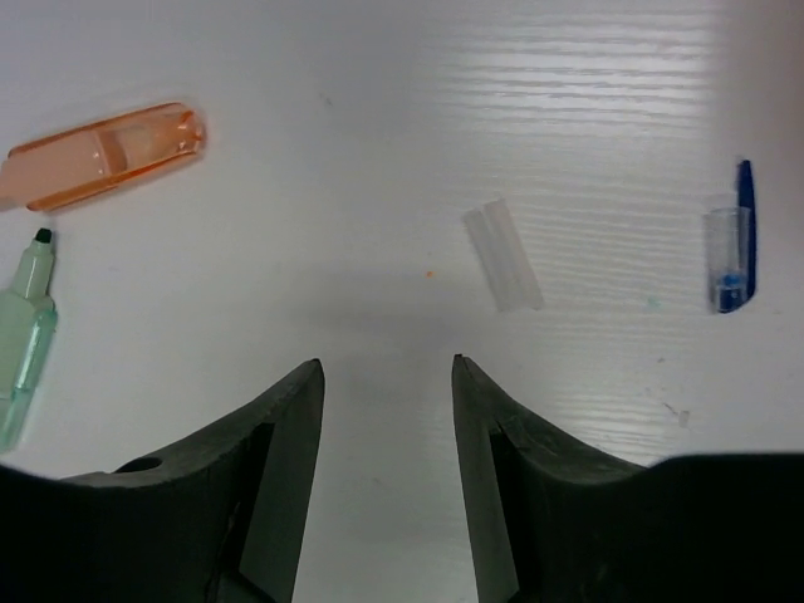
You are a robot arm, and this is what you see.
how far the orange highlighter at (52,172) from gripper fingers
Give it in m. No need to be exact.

0.16 m.

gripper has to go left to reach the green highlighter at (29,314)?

Yep.

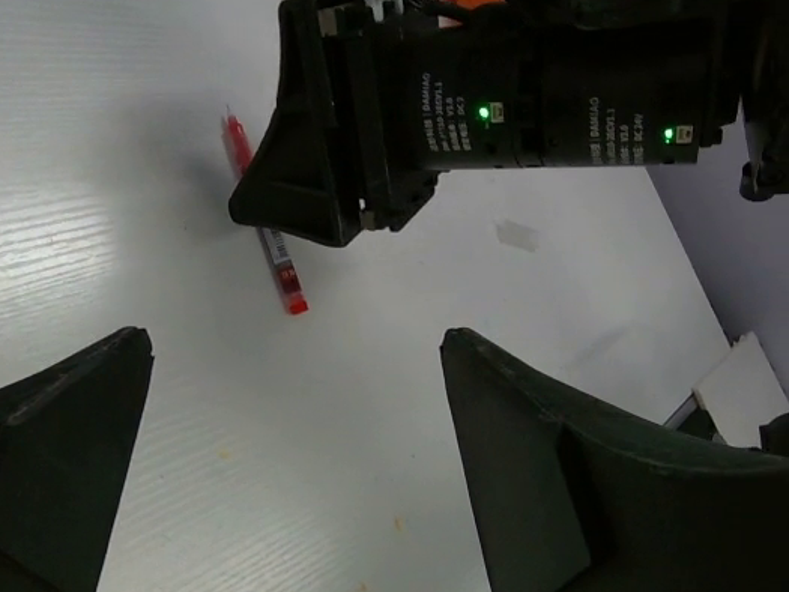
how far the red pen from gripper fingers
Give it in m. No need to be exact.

0.16 m.

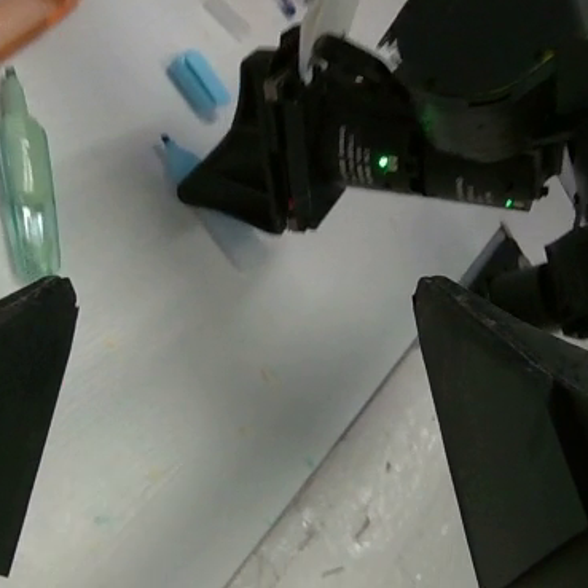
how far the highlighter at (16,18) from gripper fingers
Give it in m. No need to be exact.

0.27 m.

